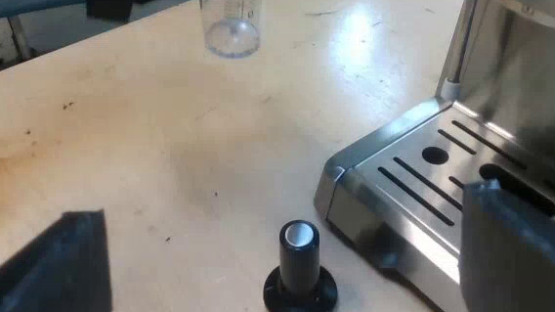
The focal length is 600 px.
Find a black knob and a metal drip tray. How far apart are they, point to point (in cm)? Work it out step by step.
Black knob: at (298, 277), depth ≈ 37.2 cm
Metal drip tray: at (413, 178), depth ≈ 41.5 cm
Offset in the image plane ≈ 9.9 cm
Depth offset = 41.5 − 37.2 = 4.3 cm
Straight-line distance = √(offset in the image plane² + depth offset²) = √(9.9² + 4.3²) = 10.8 cm
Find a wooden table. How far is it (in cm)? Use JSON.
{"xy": [149, 134], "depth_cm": 54.4}
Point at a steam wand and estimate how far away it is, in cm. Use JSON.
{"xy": [460, 46], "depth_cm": 41.9}
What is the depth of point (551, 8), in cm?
25.2
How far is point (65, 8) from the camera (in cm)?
211.3
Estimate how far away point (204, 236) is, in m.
0.45
